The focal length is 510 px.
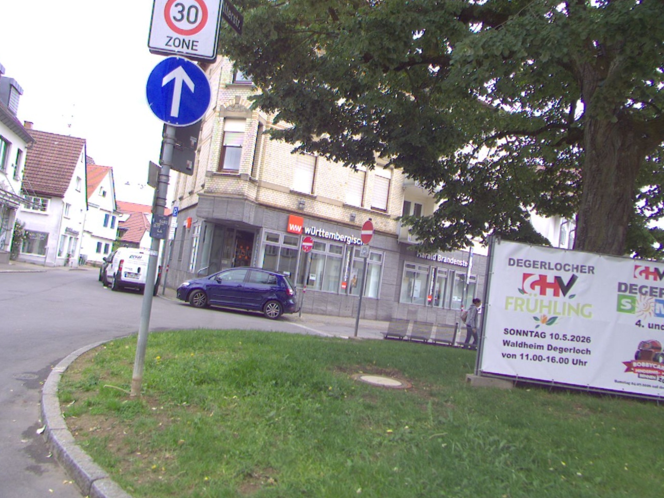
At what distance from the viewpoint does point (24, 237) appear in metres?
35.2

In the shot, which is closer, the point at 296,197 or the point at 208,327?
the point at 208,327

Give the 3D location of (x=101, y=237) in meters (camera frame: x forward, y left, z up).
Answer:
(53.52, 24.53, 1.11)

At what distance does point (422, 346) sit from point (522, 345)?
4804 millimetres

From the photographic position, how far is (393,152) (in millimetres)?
10138

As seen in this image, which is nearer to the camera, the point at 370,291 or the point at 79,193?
the point at 370,291

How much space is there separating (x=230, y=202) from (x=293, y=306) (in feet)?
15.7

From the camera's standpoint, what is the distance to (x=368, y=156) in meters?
11.0

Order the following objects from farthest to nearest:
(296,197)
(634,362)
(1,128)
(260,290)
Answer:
(1,128)
(296,197)
(260,290)
(634,362)

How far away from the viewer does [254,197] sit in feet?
64.9

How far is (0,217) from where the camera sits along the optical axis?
2681 cm

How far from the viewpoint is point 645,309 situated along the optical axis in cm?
694

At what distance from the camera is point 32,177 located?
36406 mm

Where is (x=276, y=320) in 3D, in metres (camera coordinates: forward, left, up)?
(16.96, 1.89, -2.30)

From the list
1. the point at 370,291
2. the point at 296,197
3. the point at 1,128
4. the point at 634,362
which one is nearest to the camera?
the point at 634,362

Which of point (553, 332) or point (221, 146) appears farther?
point (221, 146)

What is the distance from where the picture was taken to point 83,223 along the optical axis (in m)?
43.0

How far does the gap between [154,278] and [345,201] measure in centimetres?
863

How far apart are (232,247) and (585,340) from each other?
779 inches

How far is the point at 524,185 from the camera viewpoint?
14084mm

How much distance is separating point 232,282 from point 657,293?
12.7m

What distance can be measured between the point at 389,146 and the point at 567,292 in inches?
194

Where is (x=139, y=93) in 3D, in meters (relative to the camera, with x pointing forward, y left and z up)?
(4.37, 1.67, 1.29)
